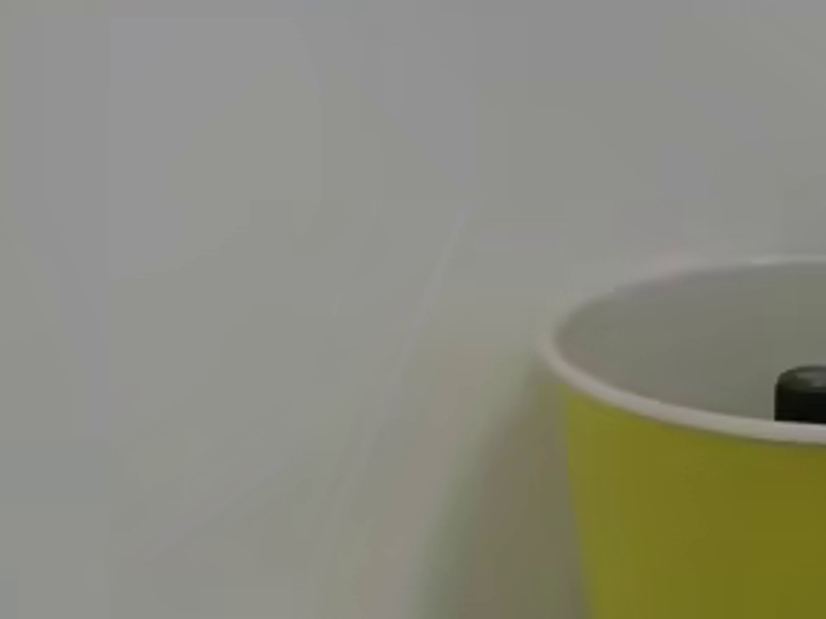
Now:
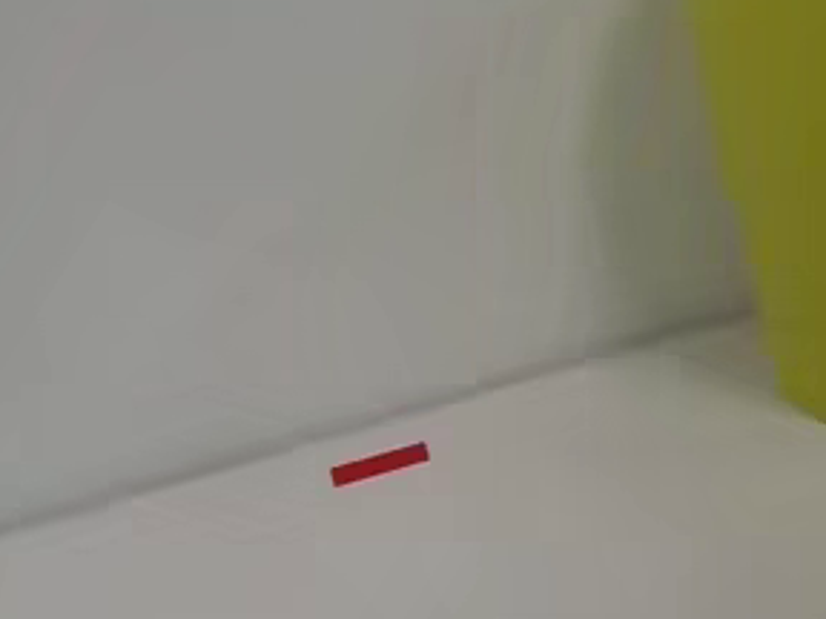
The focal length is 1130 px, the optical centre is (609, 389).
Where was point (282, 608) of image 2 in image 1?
out of view
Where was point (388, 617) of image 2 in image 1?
out of view
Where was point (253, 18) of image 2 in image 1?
[17, 444]
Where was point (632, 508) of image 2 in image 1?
out of view
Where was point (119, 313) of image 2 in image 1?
out of view
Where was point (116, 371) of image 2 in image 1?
out of view
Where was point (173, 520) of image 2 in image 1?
out of view
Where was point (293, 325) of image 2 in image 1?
out of view
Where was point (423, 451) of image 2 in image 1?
out of view
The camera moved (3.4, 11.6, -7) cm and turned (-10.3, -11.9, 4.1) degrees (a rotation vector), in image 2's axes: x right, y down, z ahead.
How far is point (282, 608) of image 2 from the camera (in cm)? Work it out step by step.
Same point in image 1: out of view, so can't triangulate
Depth ≈ 44.7 cm
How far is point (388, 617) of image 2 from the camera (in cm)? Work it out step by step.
Same point in image 1: out of view, so can't triangulate
Depth ≈ 43.1 cm
